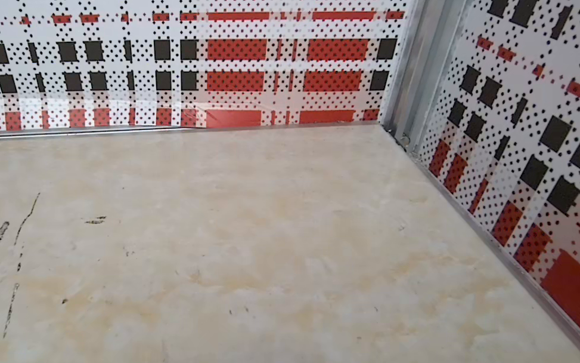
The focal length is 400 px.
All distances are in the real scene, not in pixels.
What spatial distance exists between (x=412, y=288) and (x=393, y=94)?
0.924ft

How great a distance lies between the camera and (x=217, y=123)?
0.50m

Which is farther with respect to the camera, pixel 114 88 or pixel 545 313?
pixel 114 88

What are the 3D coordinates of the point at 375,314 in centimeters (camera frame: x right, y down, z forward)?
(5.2, 8.3, 28.4)

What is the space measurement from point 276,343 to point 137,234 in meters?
0.14

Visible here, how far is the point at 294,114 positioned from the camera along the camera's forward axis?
0.53m

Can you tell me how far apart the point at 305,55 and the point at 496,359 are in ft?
1.12

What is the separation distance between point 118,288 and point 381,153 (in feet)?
0.98

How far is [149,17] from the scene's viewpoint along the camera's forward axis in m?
0.42

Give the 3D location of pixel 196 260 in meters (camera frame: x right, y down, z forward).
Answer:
(-0.073, 0.057, 0.302)

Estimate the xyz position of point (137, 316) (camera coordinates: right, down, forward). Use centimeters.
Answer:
(-10.2, 8.5, 25.0)

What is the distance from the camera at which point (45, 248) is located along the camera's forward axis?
28.6 cm

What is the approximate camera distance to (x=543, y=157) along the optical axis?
0.40 m

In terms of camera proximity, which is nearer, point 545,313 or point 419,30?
point 545,313

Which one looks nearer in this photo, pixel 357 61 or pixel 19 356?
pixel 19 356

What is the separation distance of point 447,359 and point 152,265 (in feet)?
0.65

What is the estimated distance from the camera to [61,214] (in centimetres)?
32.5

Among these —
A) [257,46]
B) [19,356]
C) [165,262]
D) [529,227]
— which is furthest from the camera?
[257,46]

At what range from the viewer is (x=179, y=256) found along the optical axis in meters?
0.30

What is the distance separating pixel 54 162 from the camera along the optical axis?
40.0 cm

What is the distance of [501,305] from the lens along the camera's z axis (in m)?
0.31

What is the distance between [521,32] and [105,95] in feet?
1.35

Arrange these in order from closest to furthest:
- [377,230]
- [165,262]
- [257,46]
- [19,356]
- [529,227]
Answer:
1. [19,356]
2. [165,262]
3. [377,230]
4. [529,227]
5. [257,46]
